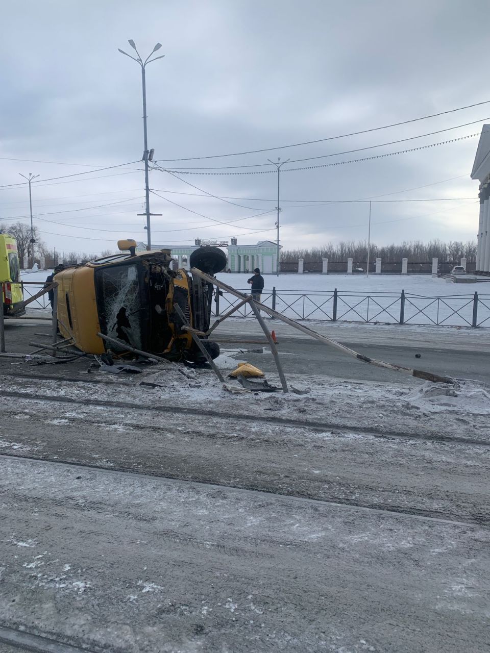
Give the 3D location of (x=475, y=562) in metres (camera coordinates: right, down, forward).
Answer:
(1.45, 1.48, 3.07)

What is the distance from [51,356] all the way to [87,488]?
19.2ft

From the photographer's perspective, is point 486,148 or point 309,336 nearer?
point 309,336

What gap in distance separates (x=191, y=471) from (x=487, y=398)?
426cm

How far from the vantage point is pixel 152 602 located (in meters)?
2.66

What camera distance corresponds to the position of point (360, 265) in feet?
233

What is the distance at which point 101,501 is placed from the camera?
3.81 m

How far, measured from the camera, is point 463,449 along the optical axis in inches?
198

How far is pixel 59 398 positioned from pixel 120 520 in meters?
3.69

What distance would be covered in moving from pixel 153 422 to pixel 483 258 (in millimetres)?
48022

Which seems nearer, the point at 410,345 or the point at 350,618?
the point at 350,618

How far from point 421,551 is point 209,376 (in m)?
5.14

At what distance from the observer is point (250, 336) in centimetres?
1380

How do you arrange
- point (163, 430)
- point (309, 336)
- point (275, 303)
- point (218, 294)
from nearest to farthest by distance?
point (163, 430) → point (218, 294) → point (309, 336) → point (275, 303)

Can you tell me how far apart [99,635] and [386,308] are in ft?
58.3

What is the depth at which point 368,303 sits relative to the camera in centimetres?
1956

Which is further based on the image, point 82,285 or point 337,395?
point 82,285

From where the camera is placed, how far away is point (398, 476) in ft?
14.4

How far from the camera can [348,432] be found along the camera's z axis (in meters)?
5.49

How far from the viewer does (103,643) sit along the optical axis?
93.9 inches

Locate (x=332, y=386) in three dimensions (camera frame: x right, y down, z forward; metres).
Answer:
(1.36, 0.93, 7.58)

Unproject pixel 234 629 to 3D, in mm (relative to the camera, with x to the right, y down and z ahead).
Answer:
(-55, 1530, 2471)

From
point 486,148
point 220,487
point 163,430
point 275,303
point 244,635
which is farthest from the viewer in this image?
point 486,148
